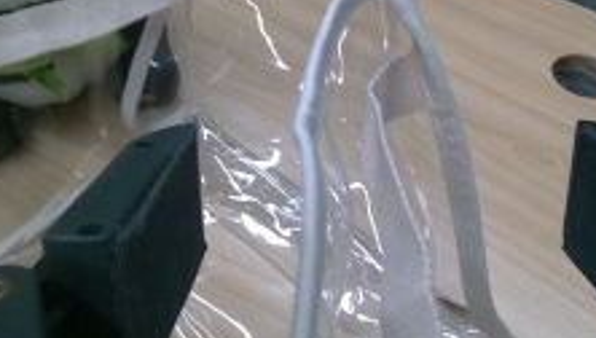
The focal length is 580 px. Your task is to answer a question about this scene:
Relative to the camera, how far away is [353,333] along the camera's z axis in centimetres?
30.4

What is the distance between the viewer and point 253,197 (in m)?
0.360

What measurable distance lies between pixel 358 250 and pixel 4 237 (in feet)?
0.667

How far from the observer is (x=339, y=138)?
1.235ft

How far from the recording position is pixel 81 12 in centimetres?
30.4

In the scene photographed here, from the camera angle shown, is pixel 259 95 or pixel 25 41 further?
pixel 259 95

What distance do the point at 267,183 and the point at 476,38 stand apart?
0.702 ft

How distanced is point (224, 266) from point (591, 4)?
1.552m

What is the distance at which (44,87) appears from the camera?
1.188ft

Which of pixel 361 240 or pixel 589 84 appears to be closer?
pixel 361 240

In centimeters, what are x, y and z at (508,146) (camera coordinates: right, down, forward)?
(14.1, -1.5, 38.1)

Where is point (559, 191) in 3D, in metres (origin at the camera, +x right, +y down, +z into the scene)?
(0.164, 0.014, 0.356)

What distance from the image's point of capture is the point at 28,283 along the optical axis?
6.5 cm

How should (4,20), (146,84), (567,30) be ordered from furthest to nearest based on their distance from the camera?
1. (567,30)
2. (146,84)
3. (4,20)

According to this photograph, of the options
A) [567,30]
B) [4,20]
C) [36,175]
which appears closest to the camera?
[4,20]

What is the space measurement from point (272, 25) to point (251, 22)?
1.8 cm

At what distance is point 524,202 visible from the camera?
0.352 meters

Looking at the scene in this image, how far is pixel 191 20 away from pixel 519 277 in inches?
12.28

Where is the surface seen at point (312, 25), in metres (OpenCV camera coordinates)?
(0.013, -0.116, 0.461)

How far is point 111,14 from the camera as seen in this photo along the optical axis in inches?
12.41

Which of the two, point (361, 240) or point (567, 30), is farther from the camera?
point (567, 30)

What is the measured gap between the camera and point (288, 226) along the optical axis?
34.5 cm

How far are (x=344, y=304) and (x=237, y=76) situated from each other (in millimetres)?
193
